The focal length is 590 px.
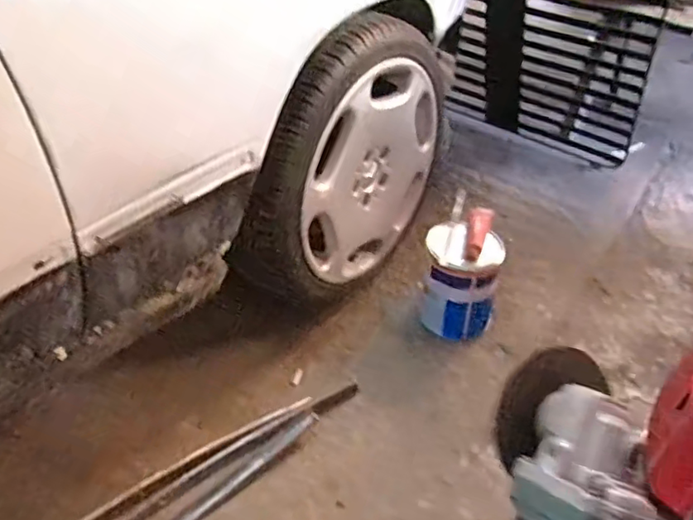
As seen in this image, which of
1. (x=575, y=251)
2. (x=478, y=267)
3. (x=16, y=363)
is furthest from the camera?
(x=575, y=251)

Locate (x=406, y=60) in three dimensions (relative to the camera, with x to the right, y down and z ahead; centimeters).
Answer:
(12.1, -40.1, 117.7)

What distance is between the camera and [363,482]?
41.98 inches

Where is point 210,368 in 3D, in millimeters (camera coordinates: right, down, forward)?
(-291, 233, 1256)

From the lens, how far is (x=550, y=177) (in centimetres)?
185.3

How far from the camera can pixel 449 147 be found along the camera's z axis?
1.916 m

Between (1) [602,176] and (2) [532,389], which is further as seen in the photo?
(1) [602,176]

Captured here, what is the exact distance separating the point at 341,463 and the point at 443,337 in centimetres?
37.2

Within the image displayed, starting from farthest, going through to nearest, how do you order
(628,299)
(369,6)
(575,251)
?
(575,251) → (628,299) → (369,6)

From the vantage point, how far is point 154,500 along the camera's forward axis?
3.301ft

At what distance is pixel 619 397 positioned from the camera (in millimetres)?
1244

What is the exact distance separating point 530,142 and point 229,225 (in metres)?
1.267

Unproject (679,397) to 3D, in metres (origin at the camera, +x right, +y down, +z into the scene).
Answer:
(0.639, 0.263, 1.124)

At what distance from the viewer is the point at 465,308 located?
1.245 meters

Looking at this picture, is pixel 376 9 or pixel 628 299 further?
pixel 628 299

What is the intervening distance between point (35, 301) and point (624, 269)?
139.7 cm

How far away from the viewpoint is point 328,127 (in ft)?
3.470

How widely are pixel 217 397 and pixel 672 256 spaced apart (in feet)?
3.981

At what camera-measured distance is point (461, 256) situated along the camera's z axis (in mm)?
1224

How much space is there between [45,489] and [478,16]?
161.8cm

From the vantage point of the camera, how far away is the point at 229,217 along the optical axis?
1.011 m

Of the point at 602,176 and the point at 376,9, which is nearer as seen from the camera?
the point at 376,9

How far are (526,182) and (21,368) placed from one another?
150.7cm
